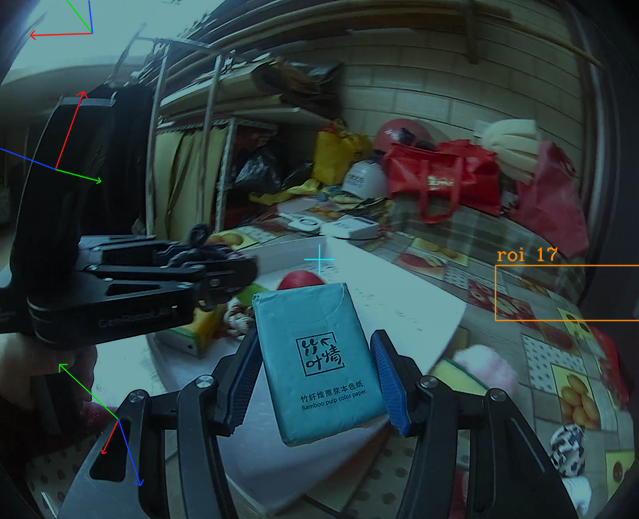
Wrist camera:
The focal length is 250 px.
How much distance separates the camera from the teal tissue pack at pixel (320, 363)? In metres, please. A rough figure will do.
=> 0.10
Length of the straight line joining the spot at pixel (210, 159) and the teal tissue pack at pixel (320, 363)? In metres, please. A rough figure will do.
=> 1.19
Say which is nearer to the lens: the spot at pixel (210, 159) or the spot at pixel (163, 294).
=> spot at pixel (163, 294)
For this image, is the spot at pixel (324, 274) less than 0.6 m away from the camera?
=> yep
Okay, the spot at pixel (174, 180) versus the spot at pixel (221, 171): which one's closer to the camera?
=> spot at pixel (221, 171)
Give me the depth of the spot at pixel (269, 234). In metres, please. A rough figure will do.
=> 0.49
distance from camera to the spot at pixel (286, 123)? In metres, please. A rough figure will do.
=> 1.09
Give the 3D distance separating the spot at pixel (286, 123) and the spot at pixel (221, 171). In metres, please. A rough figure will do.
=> 0.41
